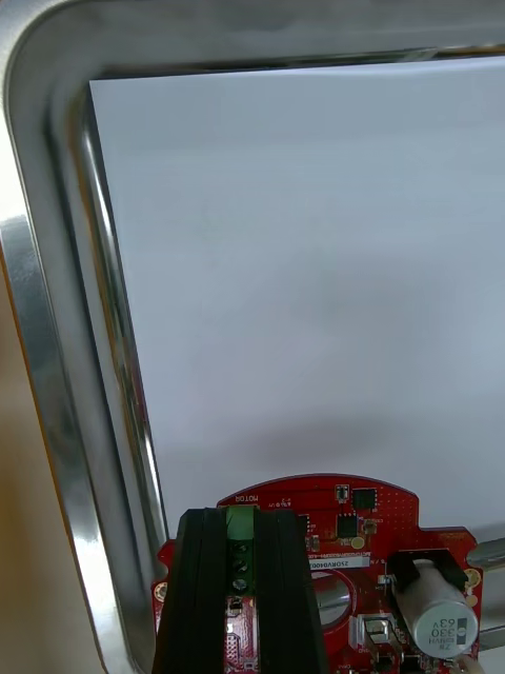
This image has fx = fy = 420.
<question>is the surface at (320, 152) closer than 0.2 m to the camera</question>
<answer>Yes.</answer>
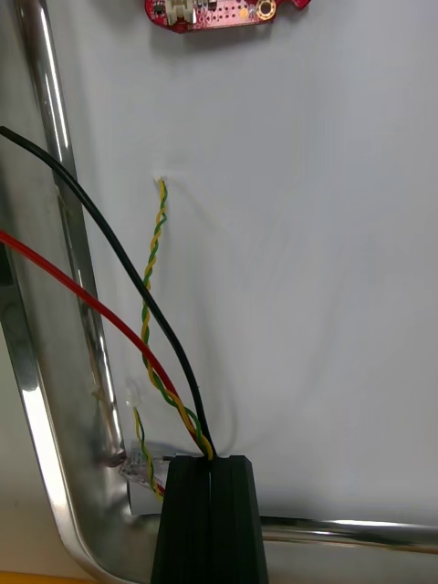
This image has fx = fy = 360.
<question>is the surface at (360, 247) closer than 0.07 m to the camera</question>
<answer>No.</answer>
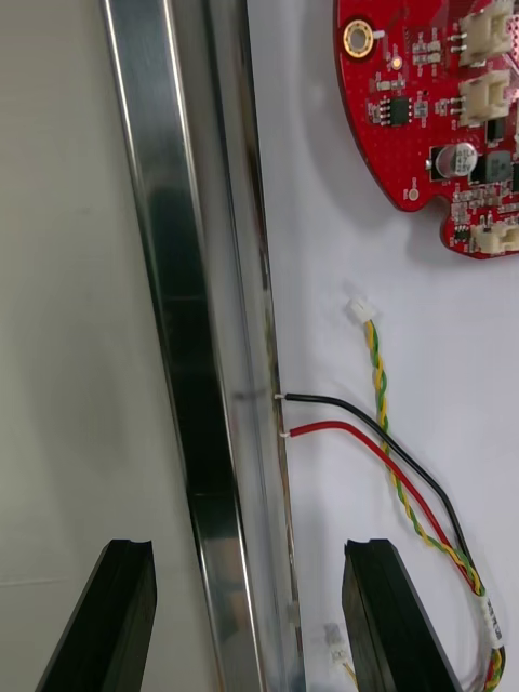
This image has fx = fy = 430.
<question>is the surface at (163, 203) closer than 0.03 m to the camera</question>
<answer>No.</answer>
